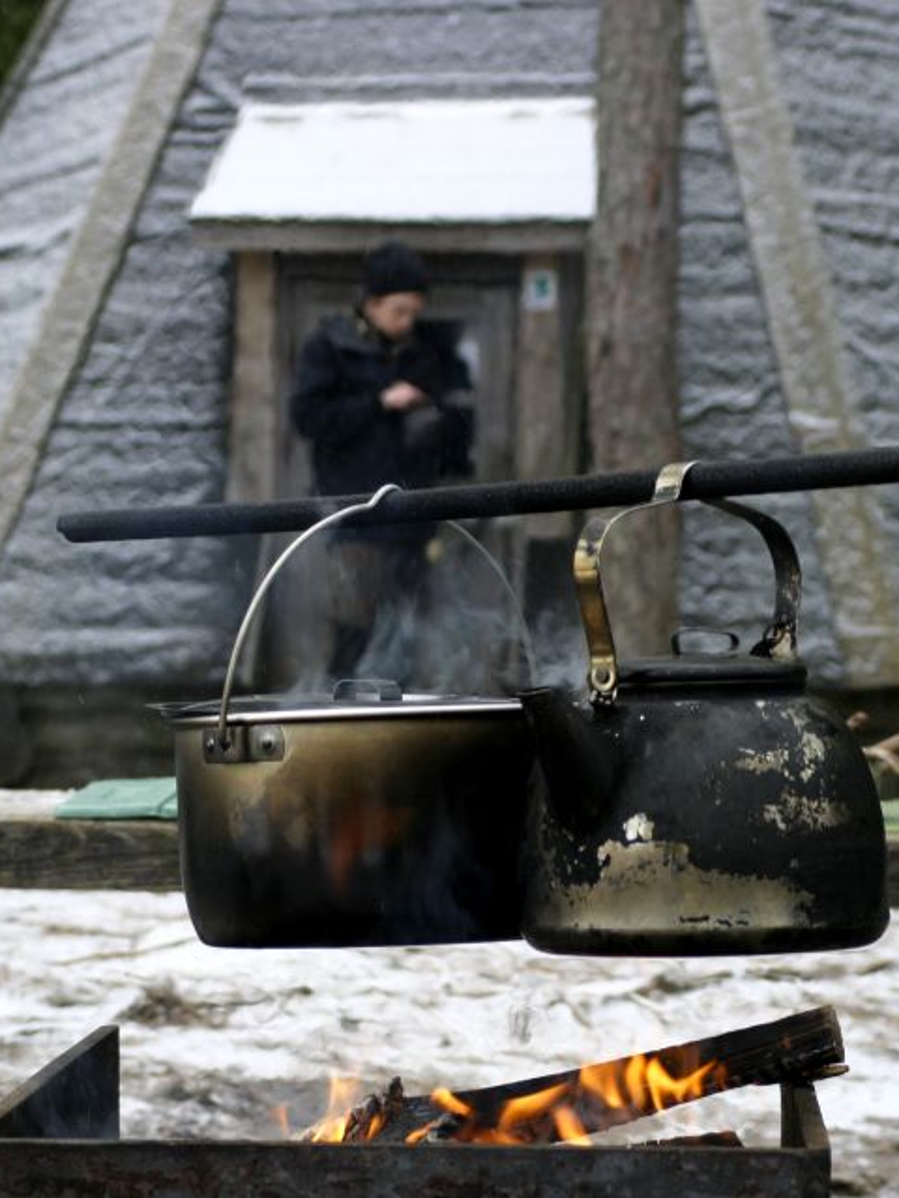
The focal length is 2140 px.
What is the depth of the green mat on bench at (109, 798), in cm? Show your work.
Endpoints: (59, 805), (176, 805)
True span ≈ 22.2 cm
Span in pixels = 176 - 59 = 117 px
Depth = focal length × true span / span in pixels = 2140 × 22.2 / 117 = 406.1 cm
